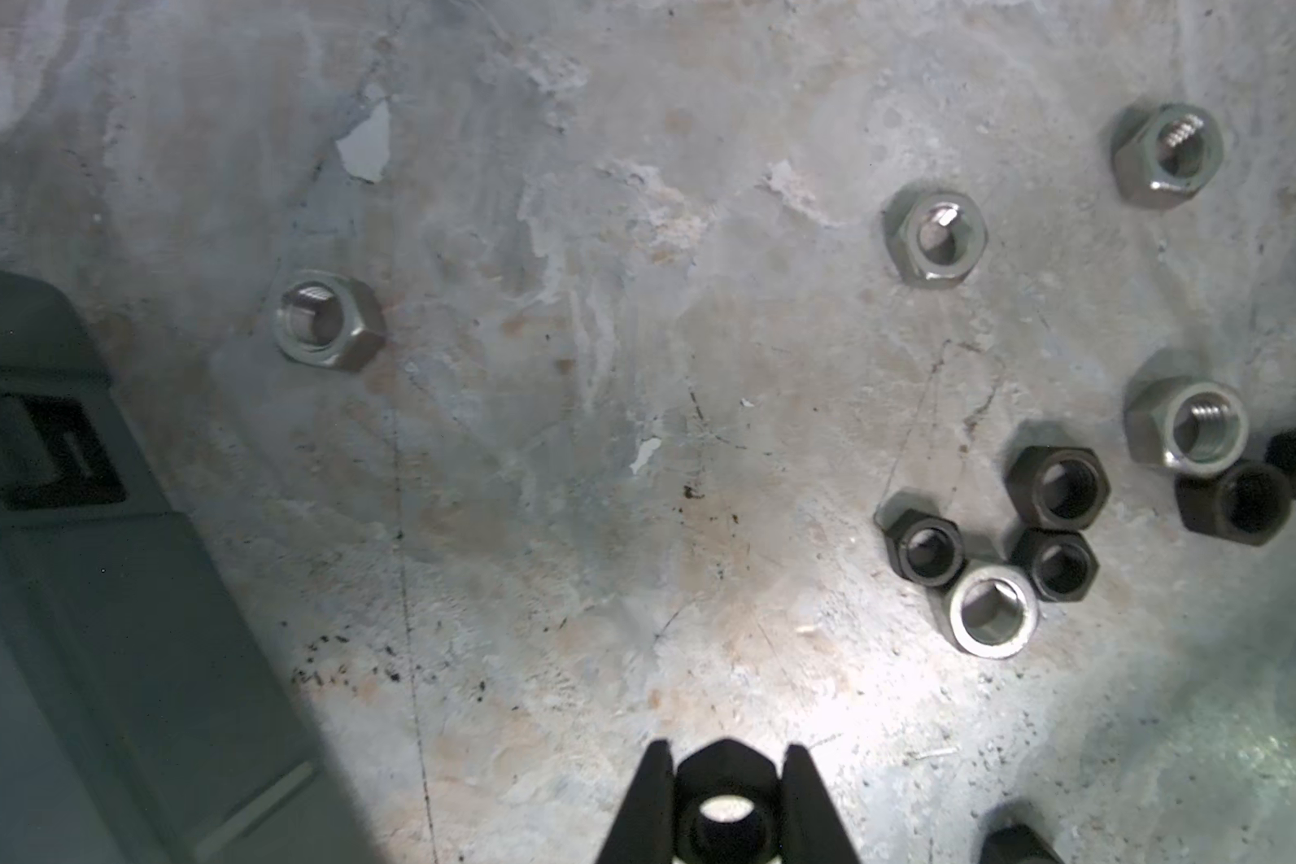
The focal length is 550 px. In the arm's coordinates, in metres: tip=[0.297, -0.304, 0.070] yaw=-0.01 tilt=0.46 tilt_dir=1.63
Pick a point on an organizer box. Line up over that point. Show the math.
Organizer box: at (76, 585)
Spot straight below the gripper: (716, 769)
Error right in the image ≈ -0.145 m
Error up in the image ≈ 0.023 m
Image right, in the arm's axes = (cos(yaw), sin(yaw)) = (cos(-0.01), sin(-0.01)) = (1.000, -0.010)
Image up, in the arm's axes = (-sin(yaw), cos(yaw)) = (0.010, 1.000)
Move = error right × image right + error up × image up = -0.145 × (1.000, -0.010) + 0.023 × (0.010, 1.000) = (-0.145, 0.024) m
New position = tip + move = (0.297, -0.304) + (-0.145, 0.024) = (0.152, -0.280) m
Length of the move = √((-0.145)² + 0.024²) = 0.147 m
Lined up already (within 0.02 m)? 0.147 ≥ 0.02, so no
